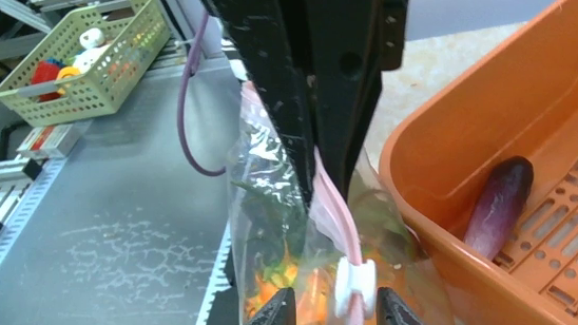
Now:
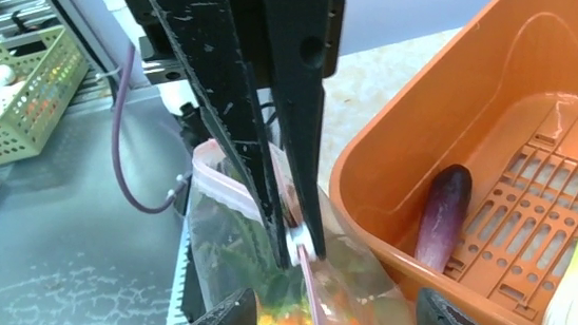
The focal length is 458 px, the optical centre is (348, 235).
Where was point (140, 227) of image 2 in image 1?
[197, 189]
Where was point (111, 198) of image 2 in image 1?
[173, 159]
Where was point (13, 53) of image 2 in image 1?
[105, 17]
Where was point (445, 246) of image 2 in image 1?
[496, 238]
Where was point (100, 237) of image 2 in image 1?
[159, 195]
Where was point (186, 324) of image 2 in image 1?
[227, 286]
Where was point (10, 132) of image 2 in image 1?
[92, 89]
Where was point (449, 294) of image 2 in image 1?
[489, 280]
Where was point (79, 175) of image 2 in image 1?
[148, 135]
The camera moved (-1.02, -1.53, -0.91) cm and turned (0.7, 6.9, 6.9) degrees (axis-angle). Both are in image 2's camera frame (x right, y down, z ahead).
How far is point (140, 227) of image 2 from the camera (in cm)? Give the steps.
Match in image 1: (197, 189)
Lens distortion: small
With the camera's turn undone = (197, 189) rotated by (-0.7, -6.9, -6.9) degrees = (129, 215)
Disparity in y = 215 − 227 = -12 px
Pixels from centre = 215 − 235 = -20 px
Depth = (focal length × move down − pixels from centre × move ahead) / disparity = (458 × (-1.53) − (-20) × (-0.91)) / (-12) = (-700.74 − 18.2) / (-12) = -718.94 / (-12) = 59.9 cm
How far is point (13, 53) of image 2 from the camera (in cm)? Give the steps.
Match in image 1: (105, 17)
Lens distortion: too large to triangulate
Estimated depth ≈ 90.9 cm
